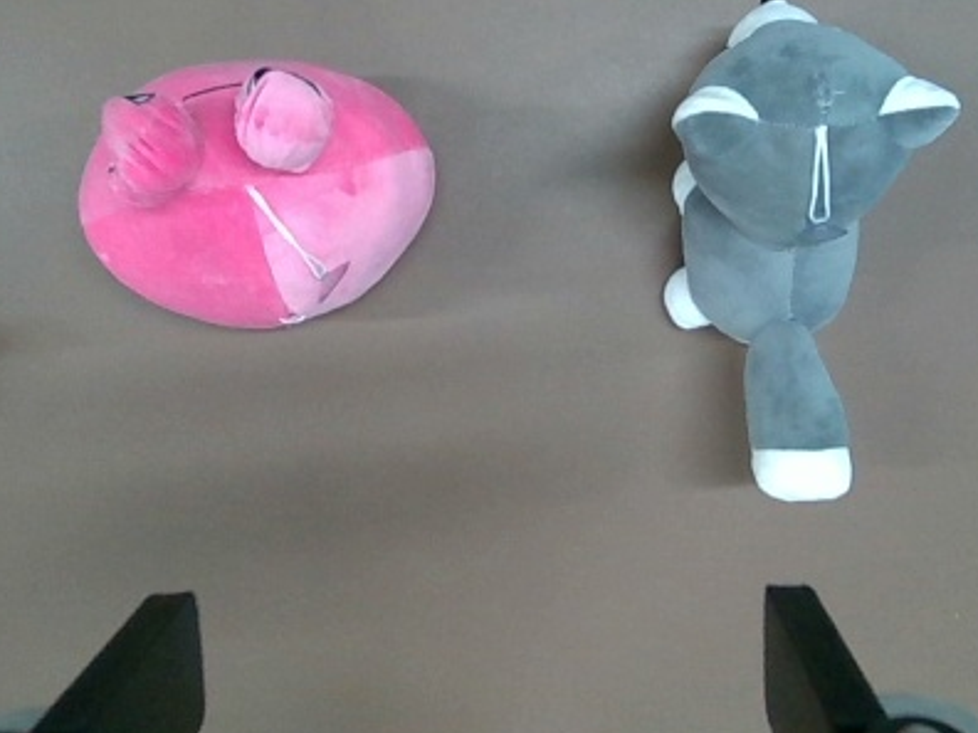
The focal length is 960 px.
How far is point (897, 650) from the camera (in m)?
0.635
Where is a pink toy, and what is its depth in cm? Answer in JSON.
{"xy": [253, 191], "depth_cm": 45.4}
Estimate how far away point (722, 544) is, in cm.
62.8
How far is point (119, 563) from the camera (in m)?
0.621
